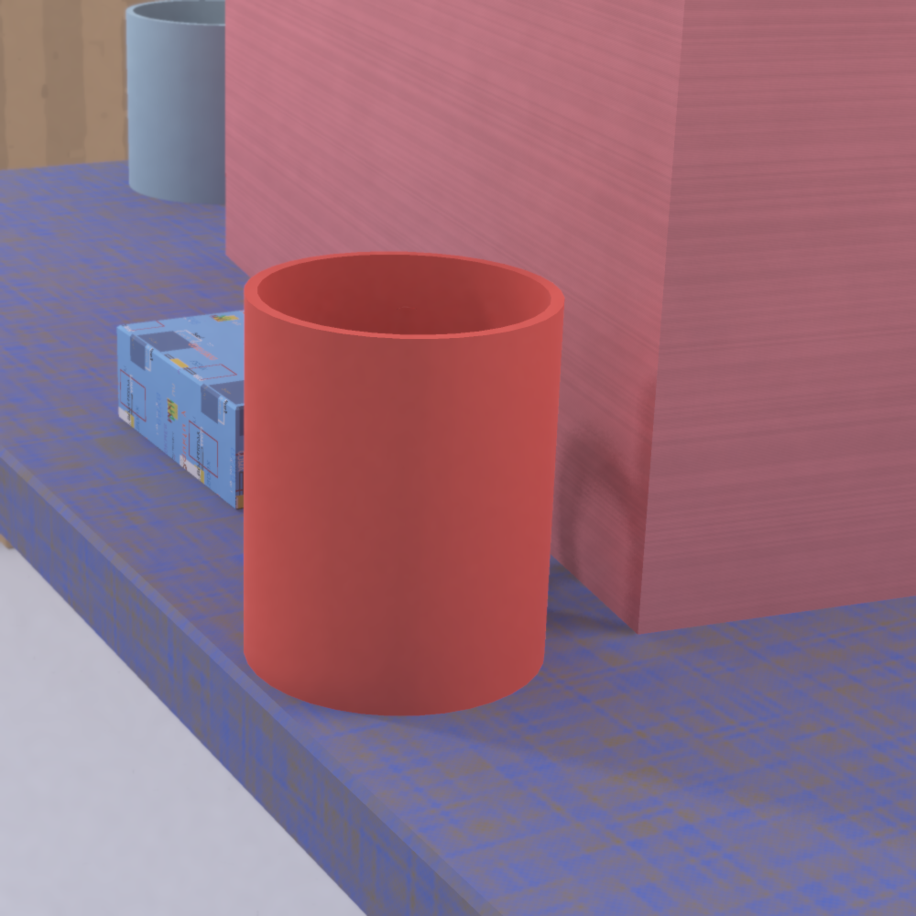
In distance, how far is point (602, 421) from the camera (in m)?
0.519

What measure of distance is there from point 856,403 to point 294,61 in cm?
29.7

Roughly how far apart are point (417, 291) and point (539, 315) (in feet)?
0.186

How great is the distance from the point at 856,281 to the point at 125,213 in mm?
472

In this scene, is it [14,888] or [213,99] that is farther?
[14,888]

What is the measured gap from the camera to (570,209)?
52.5 centimetres

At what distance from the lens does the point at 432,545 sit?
45.3cm

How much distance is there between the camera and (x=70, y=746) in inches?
73.78

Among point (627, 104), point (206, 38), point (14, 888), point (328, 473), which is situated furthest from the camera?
point (14, 888)

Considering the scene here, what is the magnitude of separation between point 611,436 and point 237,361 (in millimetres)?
141

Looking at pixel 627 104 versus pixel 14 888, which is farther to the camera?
pixel 14 888

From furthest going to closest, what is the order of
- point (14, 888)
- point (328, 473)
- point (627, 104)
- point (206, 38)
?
point (14, 888), point (206, 38), point (627, 104), point (328, 473)

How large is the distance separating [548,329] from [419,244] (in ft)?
0.595

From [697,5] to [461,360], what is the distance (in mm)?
98

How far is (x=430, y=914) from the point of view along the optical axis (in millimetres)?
414

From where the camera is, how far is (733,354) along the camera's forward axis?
495 millimetres

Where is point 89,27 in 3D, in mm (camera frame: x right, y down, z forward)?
(-385, -449, 2146)

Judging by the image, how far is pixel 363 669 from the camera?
18.21 inches

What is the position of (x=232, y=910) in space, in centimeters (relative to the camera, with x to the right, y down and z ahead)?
(-17.9, 35.9, 163.1)

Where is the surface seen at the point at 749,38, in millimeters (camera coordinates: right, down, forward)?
(66, -95, 467)

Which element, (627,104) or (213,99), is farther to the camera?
(213,99)

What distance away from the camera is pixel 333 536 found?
454mm

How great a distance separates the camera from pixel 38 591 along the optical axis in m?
2.191
